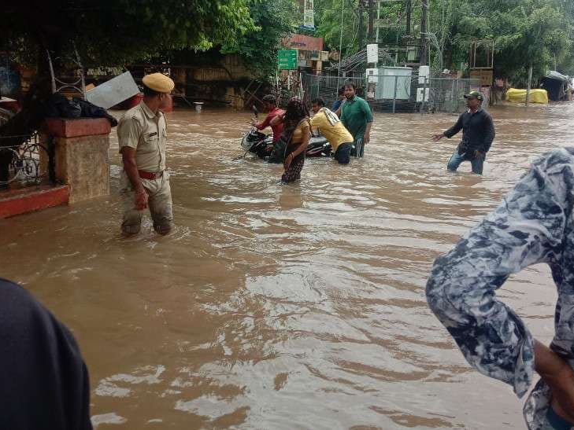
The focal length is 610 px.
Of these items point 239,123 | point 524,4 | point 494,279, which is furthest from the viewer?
point 524,4

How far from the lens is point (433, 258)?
19.6 ft

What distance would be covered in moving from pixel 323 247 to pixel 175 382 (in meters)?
2.97

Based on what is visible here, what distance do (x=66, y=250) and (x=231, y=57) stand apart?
66.8ft

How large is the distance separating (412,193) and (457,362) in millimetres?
5553

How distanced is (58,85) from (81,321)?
562 centimetres

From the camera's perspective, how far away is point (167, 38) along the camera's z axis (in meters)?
8.31

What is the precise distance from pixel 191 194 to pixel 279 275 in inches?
148

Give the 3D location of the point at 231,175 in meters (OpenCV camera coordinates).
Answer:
(-0.95, -0.67, 10.40)

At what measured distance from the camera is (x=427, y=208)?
321 inches

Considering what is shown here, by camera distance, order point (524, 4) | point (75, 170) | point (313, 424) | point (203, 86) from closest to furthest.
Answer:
point (313, 424) → point (75, 170) → point (203, 86) → point (524, 4)

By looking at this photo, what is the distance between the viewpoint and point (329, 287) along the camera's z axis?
5128 mm

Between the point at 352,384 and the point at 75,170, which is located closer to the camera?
the point at 352,384

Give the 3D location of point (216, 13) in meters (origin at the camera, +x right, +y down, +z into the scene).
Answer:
(-0.90, -2.59, 7.84)

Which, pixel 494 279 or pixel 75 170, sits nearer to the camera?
pixel 494 279

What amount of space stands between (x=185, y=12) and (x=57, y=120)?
6.64 feet

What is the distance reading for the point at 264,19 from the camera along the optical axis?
23.6 metres

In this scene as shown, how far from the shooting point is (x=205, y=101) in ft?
84.6

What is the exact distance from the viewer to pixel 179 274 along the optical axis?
5340 mm

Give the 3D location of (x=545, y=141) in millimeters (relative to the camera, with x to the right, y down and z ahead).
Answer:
(7320, -2098, 17269)

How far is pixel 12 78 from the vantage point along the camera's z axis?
76.9ft

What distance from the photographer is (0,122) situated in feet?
32.0

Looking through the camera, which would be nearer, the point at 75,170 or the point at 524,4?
the point at 75,170
